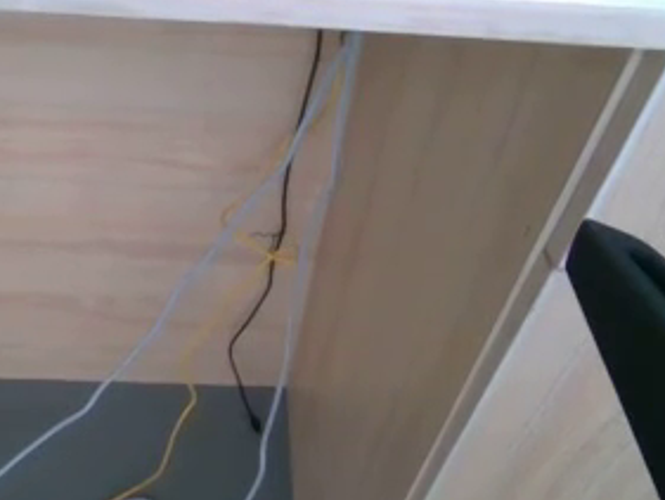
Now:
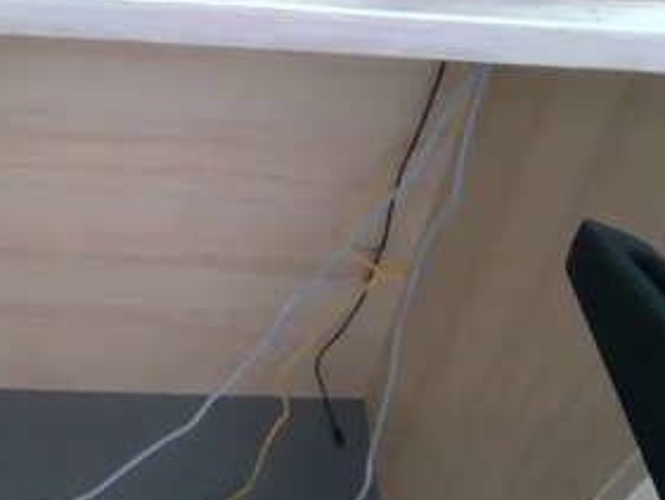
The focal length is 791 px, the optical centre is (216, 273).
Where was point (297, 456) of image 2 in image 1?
[210, 442]
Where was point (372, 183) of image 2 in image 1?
[264, 168]
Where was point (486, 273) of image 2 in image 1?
[357, 255]
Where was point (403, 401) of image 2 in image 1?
[304, 387]
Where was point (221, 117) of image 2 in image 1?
[105, 101]
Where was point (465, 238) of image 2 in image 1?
[344, 221]
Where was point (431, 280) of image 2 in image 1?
[323, 265]
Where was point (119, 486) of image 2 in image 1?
[30, 472]
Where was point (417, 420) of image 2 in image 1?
[313, 405]
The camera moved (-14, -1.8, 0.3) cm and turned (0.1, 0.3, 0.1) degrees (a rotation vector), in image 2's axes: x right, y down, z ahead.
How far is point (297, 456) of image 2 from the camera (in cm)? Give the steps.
Same point in image 1: (210, 442)
Lens distortion: small
With the camera's turn undone = (210, 442) rotated by (-0.1, -0.3, -0.1) degrees = (206, 443)
Parallax in x = 206 − 297 = -91 px
Pixels from centre = 206 − 216 = -10 px
Depth = (focal length × move right − pixels from centre × move ahead) / parallax = (791 × (-14) − (-10) × 0.3) / (-91) = (-11074 − (-3)) / (-91) = -11071 / (-91) = 121.7 cm
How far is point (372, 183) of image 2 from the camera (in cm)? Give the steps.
Same point in image 1: (264, 168)
Lens distortion: small
With the camera's turn undone = (264, 168) rotated by (-0.1, -0.3, -0.1) degrees = (260, 169)
Parallax in x = 260 − 372 = -112 px
Pixels from centre = 260 − 216 = 44 px
Depth = (focal length × move right − pixels from centre × move ahead) / parallax = (791 × (-14) − 44 × 0.3) / (-112) = (-11074 − 13.2) / (-112) = -11087.2 / (-112) = 99.0 cm
